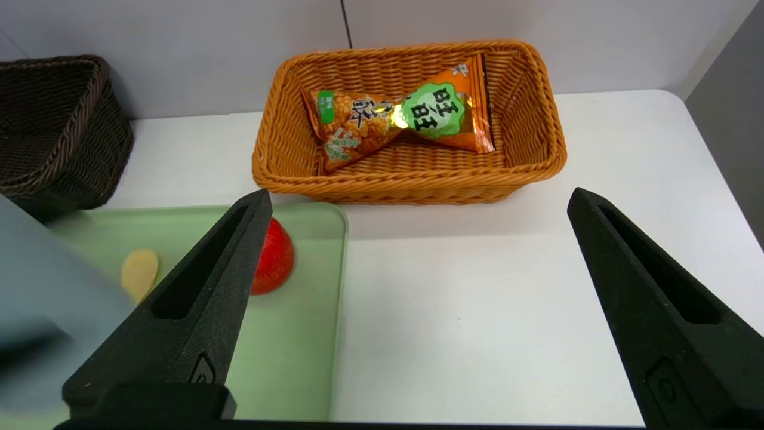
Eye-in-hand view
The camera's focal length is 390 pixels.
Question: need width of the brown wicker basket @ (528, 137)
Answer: 17.9cm.

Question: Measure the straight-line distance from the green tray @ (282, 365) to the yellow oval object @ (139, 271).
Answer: 20.0cm.

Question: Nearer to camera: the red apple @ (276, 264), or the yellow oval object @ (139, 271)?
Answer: The red apple.

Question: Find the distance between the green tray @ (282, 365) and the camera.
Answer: 35.6cm.

